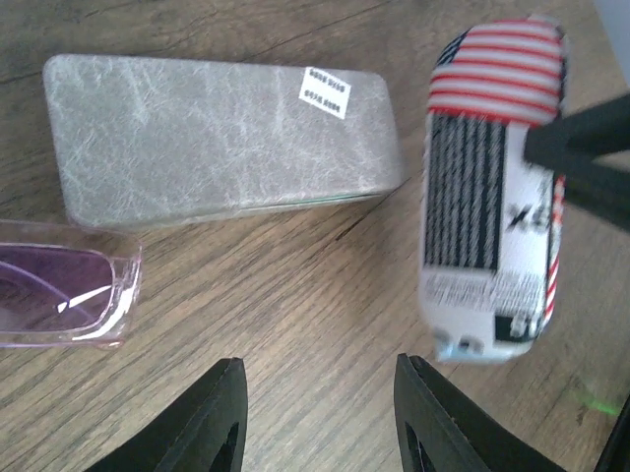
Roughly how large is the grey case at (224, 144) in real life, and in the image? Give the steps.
Actual size ≈ 15.8 cm
Endpoints: (54, 140), (399, 150)
Size in pixels = √((399 - 54)² + (150 - 140)²) = 345 px
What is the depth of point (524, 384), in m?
0.294
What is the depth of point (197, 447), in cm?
6.1
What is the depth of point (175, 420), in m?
0.063
